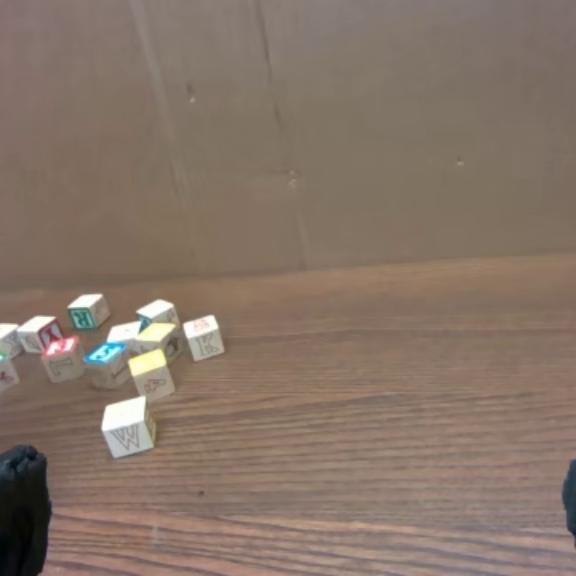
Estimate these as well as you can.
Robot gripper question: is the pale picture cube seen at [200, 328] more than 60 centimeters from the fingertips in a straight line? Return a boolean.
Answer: False
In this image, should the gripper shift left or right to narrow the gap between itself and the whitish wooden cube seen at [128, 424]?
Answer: Left.
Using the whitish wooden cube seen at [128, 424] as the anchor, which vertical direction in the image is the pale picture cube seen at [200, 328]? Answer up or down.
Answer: Up.
